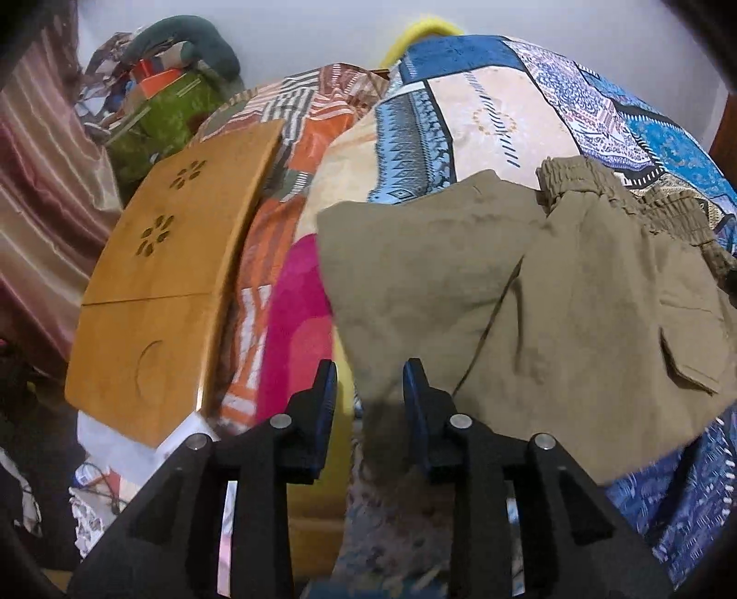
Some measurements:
Input: How much further from the lens than the pants at (x=530, y=300) is the bed quilt at (x=484, y=115)?
a. 71 mm
b. 280 mm
c. 141 mm
d. 36 mm
Output: c. 141 mm
Input: Depth estimate for pixel (x=367, y=347), please.
a. 147 mm
b. 288 mm
Output: a. 147 mm
Input: Out of pixel (x=447, y=387) and the wooden board at (x=171, y=277), which is closer in?
a. the wooden board at (x=171, y=277)
b. pixel (x=447, y=387)
Output: b. pixel (x=447, y=387)
